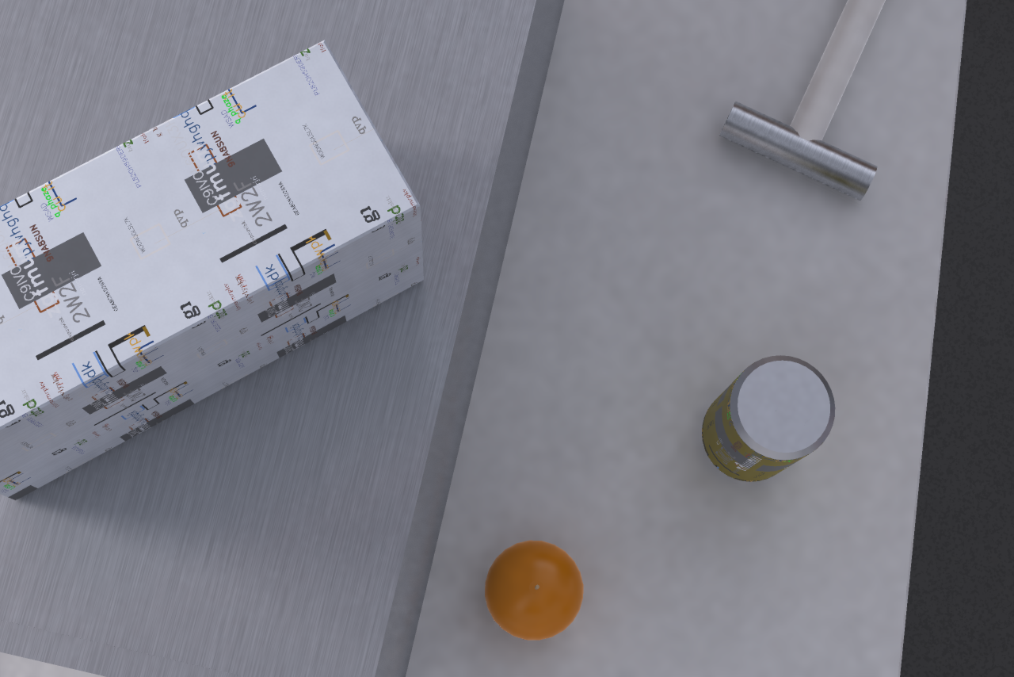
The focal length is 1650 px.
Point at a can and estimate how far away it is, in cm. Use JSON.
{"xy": [768, 418], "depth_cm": 101.9}
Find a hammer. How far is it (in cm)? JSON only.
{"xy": [816, 112], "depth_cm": 116.3}
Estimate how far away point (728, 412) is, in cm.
103.0
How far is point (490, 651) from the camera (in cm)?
110.4
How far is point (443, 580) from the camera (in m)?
1.112
